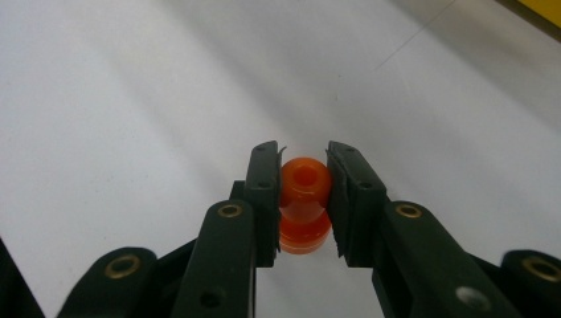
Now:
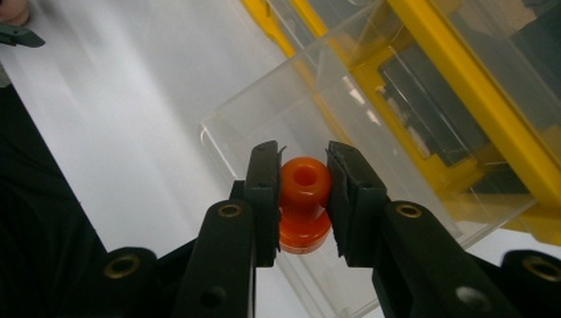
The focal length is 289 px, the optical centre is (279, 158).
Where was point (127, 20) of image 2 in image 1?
out of view
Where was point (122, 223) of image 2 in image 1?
[43, 187]
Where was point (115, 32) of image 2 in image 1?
out of view
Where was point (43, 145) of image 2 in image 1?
out of view
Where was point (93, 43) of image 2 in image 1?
out of view
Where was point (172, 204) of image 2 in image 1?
[147, 133]
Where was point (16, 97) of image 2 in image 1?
out of view
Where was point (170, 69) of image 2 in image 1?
out of view
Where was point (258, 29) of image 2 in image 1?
out of view
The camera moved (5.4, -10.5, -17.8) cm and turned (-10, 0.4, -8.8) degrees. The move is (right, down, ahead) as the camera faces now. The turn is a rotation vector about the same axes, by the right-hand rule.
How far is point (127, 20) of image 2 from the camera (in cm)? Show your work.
Match in image 1: out of view, so can't triangulate
Depth by eye ≈ 35.3 cm
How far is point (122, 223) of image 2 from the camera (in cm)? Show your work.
Match in image 1: (43, 187)
Lens distortion: small
Corrected for the turn = (43, 187) rotated by (10, -0.4, 8.8) degrees = (40, 99)
Parallax in y = 99 - 223 = -124 px
Pixels from centre = 99 - 158 = -59 px
Depth = (focal length × move down - pixels from centre × move ahead) / parallax = (289 × (-10.5) - (-59) × (-17.8)) / (-124) = (-3034.5 - 1050.2) / (-124) = -4084.7 / (-124) = 32.9 cm
